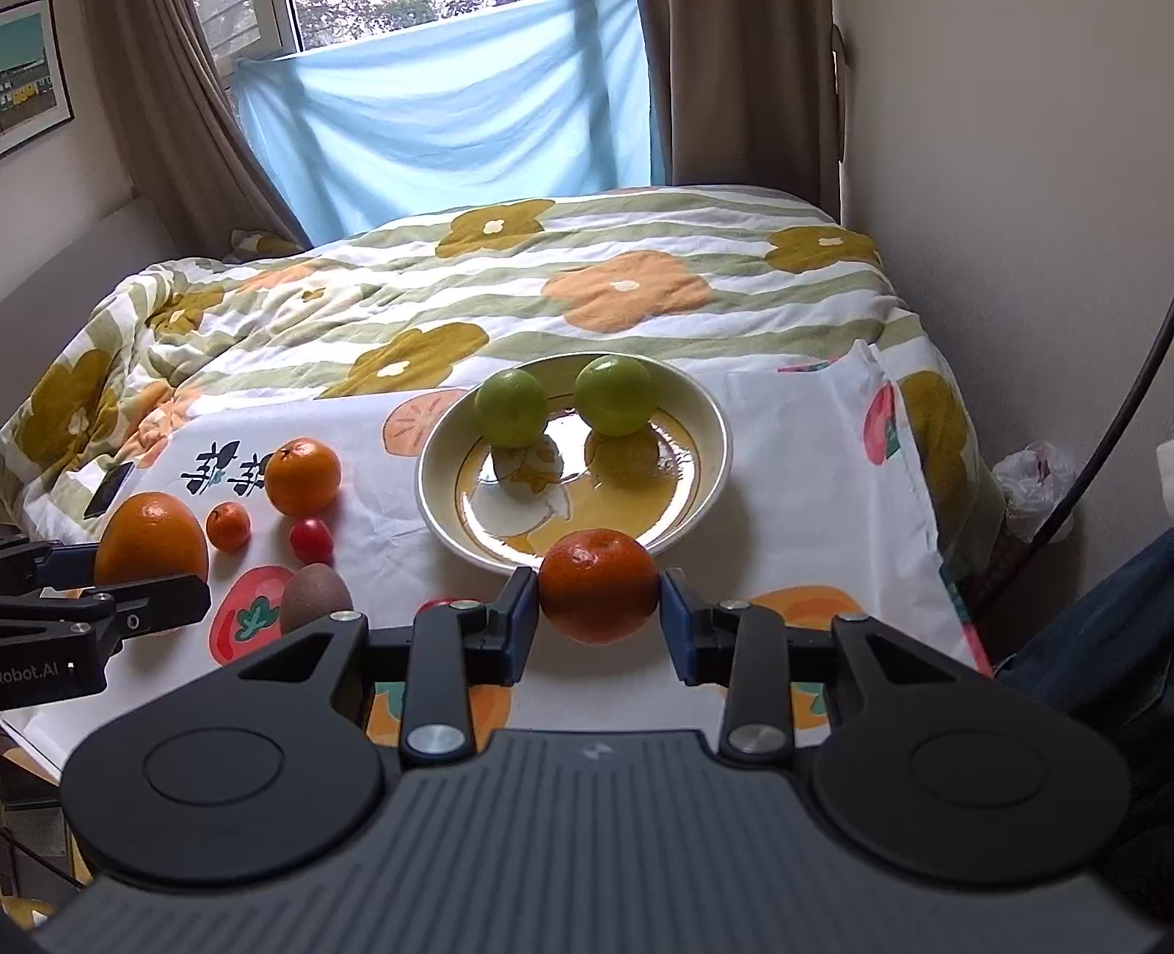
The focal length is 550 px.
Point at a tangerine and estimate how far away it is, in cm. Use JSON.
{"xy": [600, 585], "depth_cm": 13.3}
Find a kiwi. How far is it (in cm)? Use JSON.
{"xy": [316, 596], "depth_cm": 27.7}
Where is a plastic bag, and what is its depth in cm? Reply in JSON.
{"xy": [1039, 478], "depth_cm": 59.8}
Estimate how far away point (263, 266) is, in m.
1.288
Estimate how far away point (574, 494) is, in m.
0.349
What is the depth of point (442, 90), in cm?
132.2
